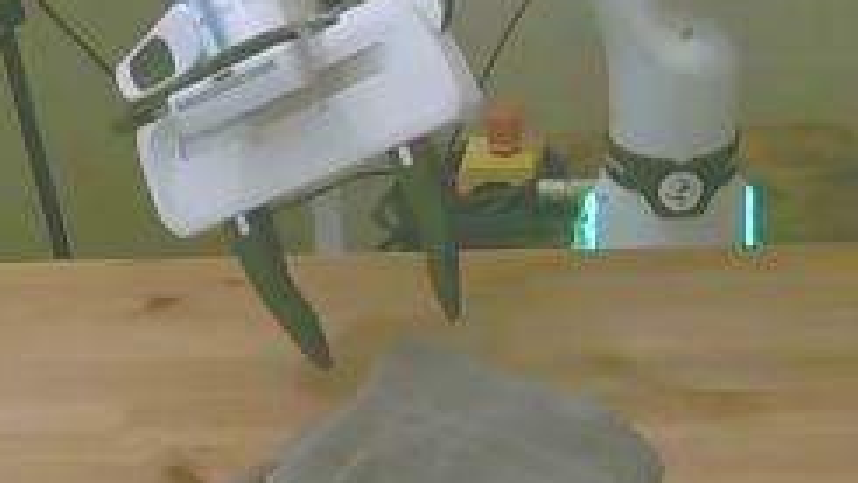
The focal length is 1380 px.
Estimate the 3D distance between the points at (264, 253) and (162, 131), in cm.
9.0
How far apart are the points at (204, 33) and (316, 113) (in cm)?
7.3
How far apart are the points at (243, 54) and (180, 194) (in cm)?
9.4
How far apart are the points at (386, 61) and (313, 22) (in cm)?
4.8
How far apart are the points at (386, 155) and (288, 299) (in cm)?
10.4
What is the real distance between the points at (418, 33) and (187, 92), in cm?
13.7
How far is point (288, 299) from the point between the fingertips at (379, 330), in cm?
5.6
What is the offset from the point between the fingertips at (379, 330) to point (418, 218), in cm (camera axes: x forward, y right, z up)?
-3.3, 2.3, 6.1
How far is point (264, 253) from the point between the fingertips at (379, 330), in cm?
8.0
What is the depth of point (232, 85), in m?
0.759
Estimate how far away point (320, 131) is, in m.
0.758
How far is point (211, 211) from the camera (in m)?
0.789
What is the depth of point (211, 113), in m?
0.779
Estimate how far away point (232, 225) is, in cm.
79.4
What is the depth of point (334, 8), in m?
0.756
